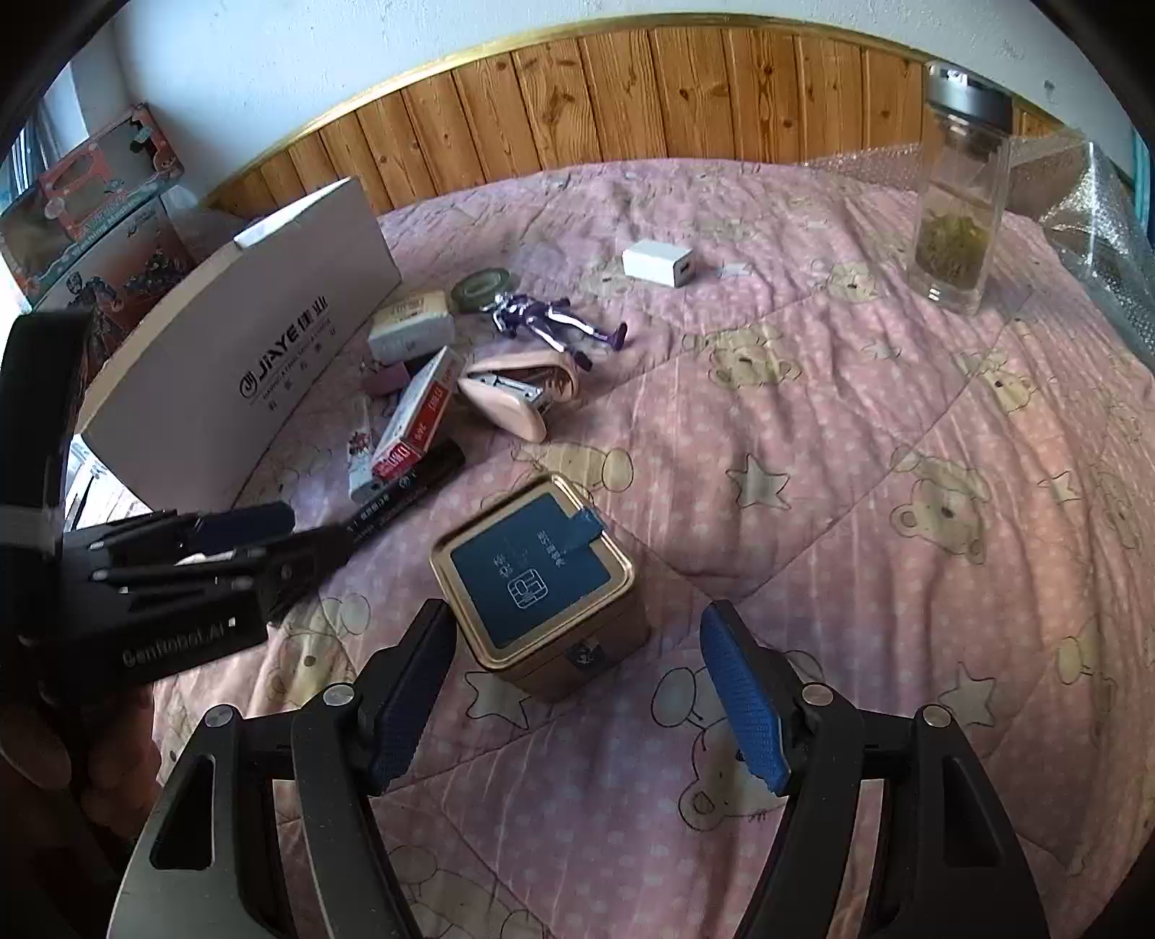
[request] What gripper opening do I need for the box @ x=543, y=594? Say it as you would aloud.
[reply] Five centimetres
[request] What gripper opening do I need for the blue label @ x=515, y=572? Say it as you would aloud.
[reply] Three centimetres
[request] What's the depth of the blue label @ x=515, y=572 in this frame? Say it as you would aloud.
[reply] Twelve centimetres
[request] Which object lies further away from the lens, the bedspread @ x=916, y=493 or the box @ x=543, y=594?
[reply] The bedspread
